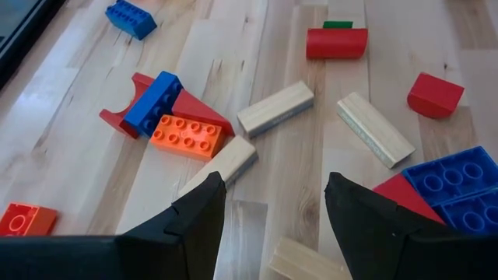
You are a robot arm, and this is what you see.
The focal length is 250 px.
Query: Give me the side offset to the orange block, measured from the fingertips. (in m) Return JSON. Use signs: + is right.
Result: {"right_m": -0.071}
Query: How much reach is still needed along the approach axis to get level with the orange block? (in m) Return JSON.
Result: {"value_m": 0.127}
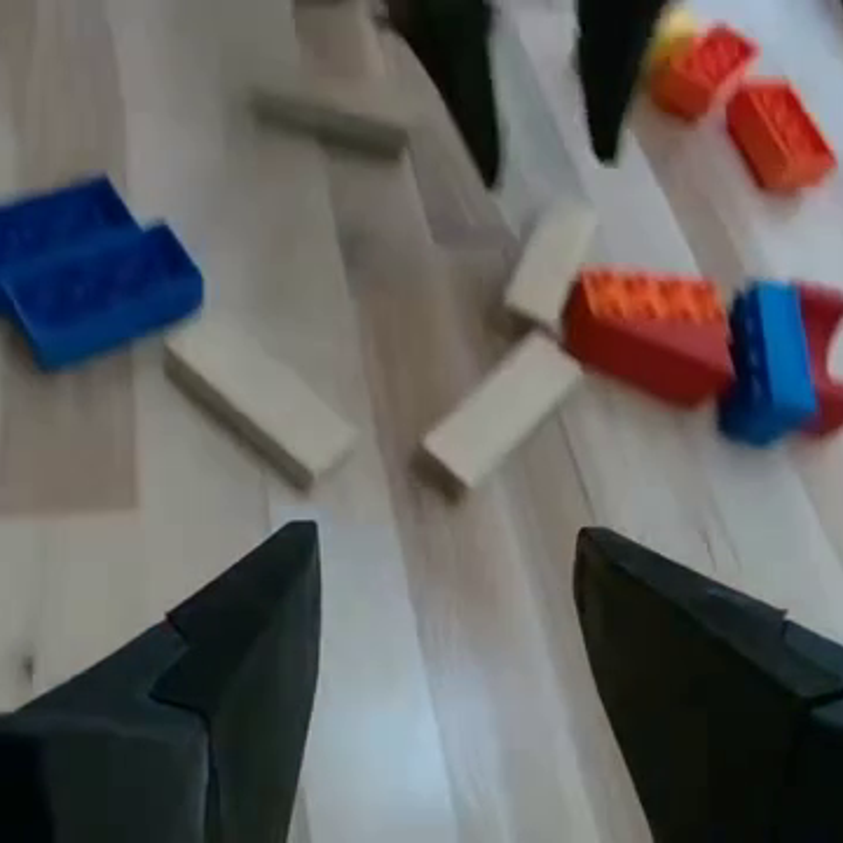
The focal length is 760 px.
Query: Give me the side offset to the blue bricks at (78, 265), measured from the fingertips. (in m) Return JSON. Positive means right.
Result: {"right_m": -0.123}
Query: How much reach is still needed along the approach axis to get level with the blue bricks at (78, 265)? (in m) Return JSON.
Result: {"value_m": 0.184}
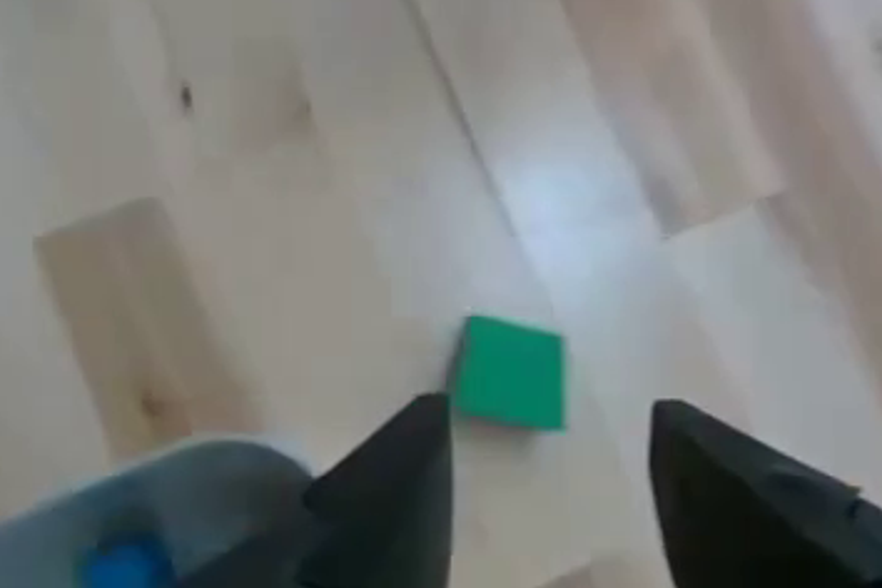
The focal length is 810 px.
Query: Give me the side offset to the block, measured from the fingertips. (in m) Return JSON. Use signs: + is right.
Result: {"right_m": -0.004}
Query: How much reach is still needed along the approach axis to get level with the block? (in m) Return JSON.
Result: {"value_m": 0.117}
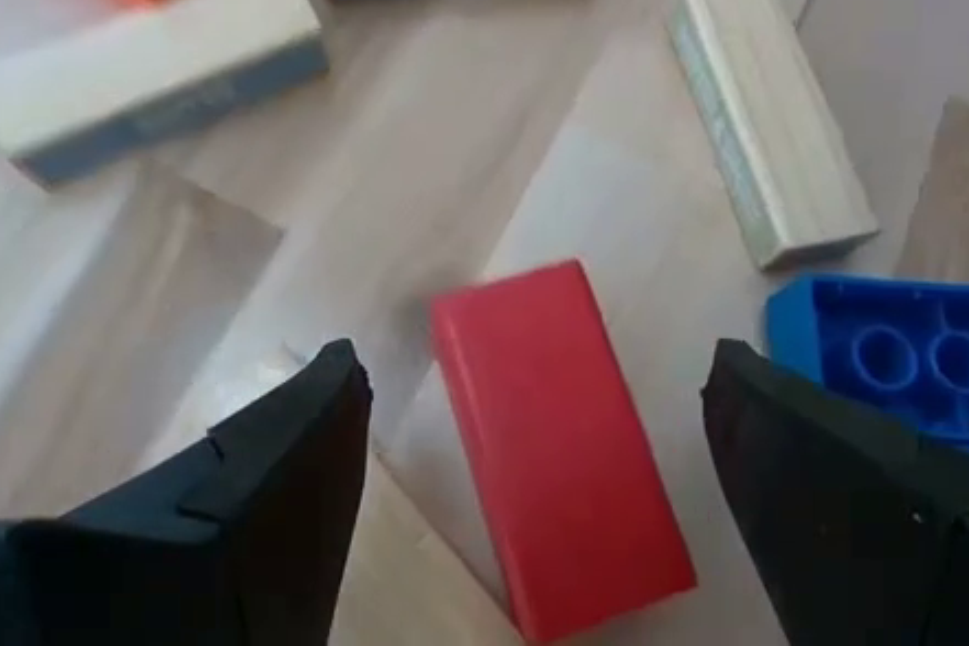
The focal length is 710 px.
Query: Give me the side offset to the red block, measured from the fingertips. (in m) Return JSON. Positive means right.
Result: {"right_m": 0.004}
